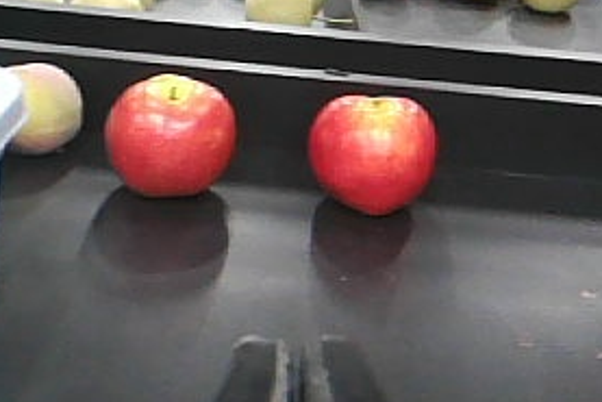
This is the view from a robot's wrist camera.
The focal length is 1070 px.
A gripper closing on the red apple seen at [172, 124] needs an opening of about 9.8cm.
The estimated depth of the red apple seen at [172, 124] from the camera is 79.1cm.
